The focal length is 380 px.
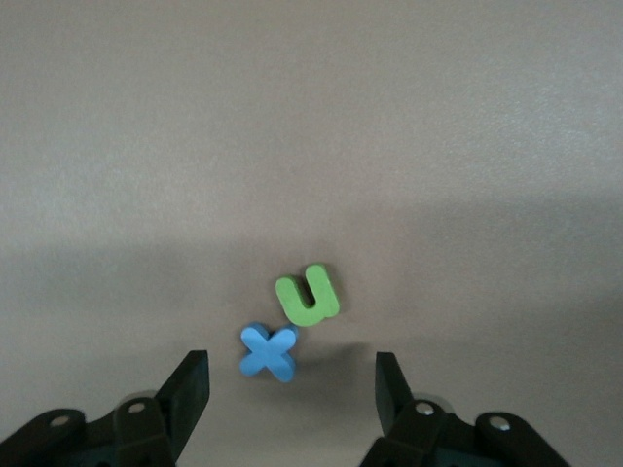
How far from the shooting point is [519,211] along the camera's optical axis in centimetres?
15.9

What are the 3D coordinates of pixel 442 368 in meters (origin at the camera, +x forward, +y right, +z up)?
(0.168, 0.057, -0.058)

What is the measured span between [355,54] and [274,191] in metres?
0.07

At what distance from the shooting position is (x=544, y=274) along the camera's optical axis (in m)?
0.16

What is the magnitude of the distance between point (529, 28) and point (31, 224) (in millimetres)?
234

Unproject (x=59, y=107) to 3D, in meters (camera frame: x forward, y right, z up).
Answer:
(0.168, -0.115, 0.059)

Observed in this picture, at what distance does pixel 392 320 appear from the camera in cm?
16.7

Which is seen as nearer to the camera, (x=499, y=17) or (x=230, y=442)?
(x=499, y=17)

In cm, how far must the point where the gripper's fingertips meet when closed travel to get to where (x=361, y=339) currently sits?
3.6

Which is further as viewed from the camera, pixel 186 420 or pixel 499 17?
pixel 499 17

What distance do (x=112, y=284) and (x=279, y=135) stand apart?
0.10 m

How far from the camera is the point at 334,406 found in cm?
17.3

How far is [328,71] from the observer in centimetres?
15.9

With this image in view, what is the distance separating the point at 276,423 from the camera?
0.18 metres

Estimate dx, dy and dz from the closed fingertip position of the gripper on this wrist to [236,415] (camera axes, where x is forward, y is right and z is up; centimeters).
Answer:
(1.2, -2.7, -2.2)

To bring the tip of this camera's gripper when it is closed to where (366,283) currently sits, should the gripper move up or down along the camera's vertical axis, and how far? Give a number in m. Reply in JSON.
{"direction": "up", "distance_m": 0.042}

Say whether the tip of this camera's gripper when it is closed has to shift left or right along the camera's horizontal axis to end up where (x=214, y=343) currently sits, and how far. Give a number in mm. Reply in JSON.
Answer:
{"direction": "left", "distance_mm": 36}

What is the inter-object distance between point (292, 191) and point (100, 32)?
4.31 inches

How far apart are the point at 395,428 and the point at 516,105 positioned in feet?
0.44

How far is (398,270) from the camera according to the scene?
6.49 inches

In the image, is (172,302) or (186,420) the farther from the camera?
(172,302)

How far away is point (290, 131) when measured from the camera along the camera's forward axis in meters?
0.16

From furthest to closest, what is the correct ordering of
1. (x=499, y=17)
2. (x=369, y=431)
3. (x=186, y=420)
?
(x=369, y=431)
(x=499, y=17)
(x=186, y=420)

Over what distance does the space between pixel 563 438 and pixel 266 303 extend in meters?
0.15

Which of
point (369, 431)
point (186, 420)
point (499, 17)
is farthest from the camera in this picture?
point (369, 431)

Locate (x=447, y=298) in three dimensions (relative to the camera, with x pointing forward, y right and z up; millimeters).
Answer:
(165, 58, -26)

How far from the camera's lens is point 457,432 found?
10.7cm
